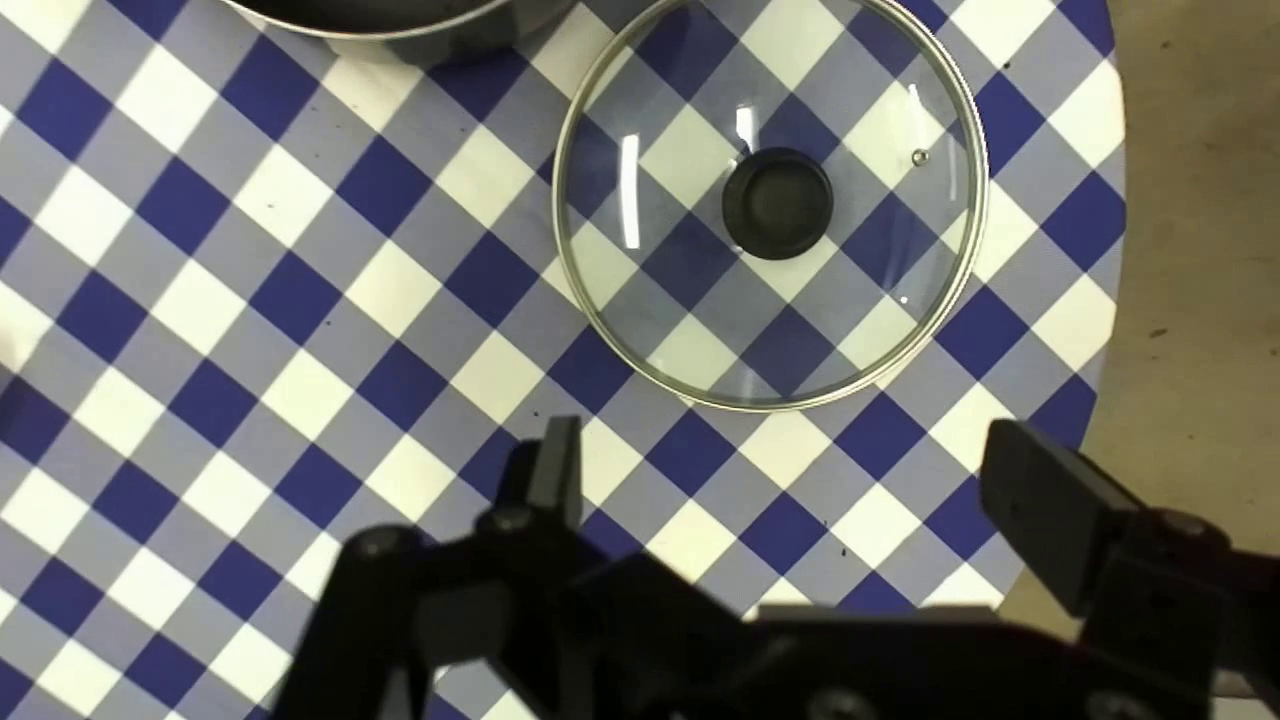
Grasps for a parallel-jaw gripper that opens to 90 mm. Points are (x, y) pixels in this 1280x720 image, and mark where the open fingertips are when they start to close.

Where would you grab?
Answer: [[769, 273], [772, 129]]

